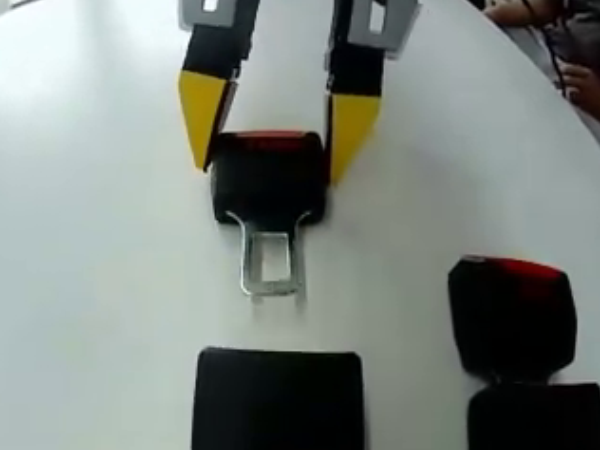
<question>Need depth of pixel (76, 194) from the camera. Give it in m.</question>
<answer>Maybe 0.189m.</answer>
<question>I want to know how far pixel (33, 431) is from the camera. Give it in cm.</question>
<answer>That's 11.2cm.</answer>
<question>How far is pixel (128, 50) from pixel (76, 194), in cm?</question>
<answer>About 17.6cm.</answer>
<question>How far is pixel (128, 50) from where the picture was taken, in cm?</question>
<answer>29.9cm from the camera.</answer>
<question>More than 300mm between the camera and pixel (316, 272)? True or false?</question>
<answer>False.</answer>
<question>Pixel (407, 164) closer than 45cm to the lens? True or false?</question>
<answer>True.</answer>
